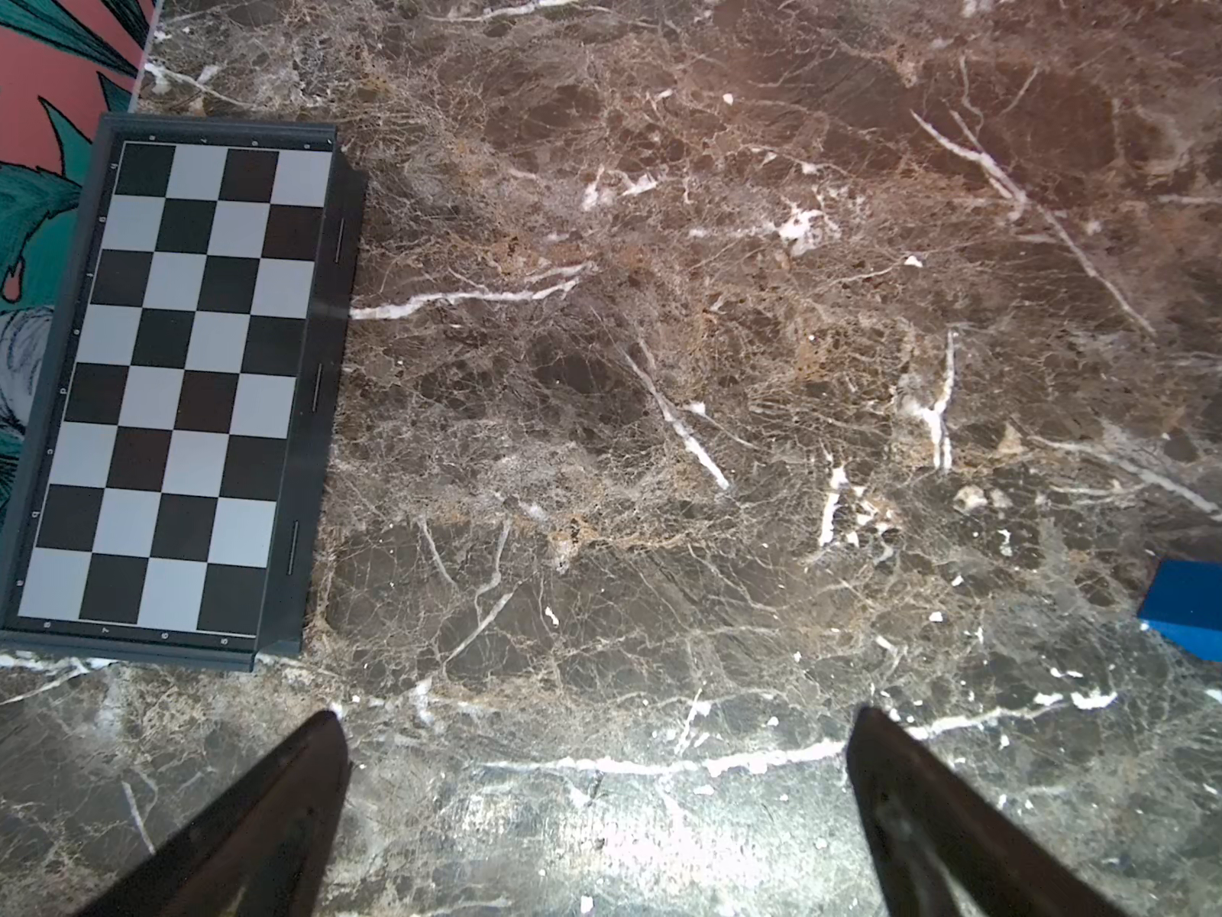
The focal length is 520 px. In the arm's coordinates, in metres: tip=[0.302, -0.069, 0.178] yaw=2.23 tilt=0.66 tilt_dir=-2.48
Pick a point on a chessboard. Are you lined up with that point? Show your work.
Chessboard: pixel (164, 504)
Spot straight below the gripper: (593, 620)
Offset right in the image ≈ -0.195 m
Offset up in the image ≈ 0.052 m
Image right, in the arm's axes = (cos(yaw), sin(yaw)) = (cos(2.23), sin(2.23)) = (-0.612, 0.790)
Image up, in the arm's axes = (-sin(yaw), cos(yaw)) = (-0.790, -0.612)
Move = offset right · image right + offset up · image up = -0.195 · (-0.612, 0.790) + 0.052 · (-0.790, -0.612) = (0.078, -0.186) m
Goal = tip + move = (0.302, -0.069) + (0.078, -0.186) = (0.380, -0.255) m
Distance to move = √(0.078² + (-0.186)²) = 0.202 m
Lined up (within 0.02 m)? 0.202 ≥ 0.02, so no
